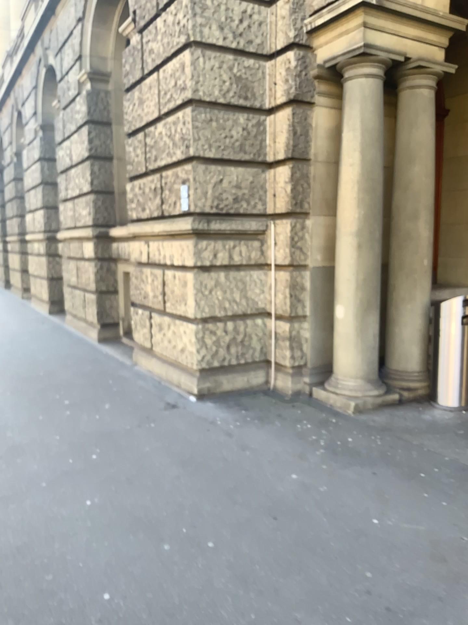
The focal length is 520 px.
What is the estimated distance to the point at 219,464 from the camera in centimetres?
364

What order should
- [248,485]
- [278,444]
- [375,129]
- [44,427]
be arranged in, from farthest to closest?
[375,129], [44,427], [278,444], [248,485]

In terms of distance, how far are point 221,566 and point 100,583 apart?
563 mm

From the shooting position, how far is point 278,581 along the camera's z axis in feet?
7.87

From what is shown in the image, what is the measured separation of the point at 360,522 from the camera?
2881 mm

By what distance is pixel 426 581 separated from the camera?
2398 mm

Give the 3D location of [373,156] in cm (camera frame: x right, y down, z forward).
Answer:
(124, -132, 464)

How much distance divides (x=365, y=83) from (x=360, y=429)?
116 inches

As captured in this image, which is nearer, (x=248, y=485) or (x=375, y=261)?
(x=248, y=485)

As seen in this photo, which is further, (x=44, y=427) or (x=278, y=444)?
(x=44, y=427)

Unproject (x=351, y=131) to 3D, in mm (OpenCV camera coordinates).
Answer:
(1035, -1522, 4605)

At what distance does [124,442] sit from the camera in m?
4.00

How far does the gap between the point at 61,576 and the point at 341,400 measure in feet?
9.51

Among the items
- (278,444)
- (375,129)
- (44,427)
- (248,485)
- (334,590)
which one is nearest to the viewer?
(334,590)

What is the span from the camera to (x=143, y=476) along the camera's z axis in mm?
3434

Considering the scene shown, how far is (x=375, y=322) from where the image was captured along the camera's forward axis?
16.2 feet

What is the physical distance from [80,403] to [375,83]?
392cm

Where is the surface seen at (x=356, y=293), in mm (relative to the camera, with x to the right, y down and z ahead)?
(1104, -113, 4715)

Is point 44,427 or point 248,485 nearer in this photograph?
point 248,485

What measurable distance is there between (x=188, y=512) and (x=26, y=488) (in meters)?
1.07

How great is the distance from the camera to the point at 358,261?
184 inches

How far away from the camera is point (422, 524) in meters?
2.86

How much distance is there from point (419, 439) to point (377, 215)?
1998 mm
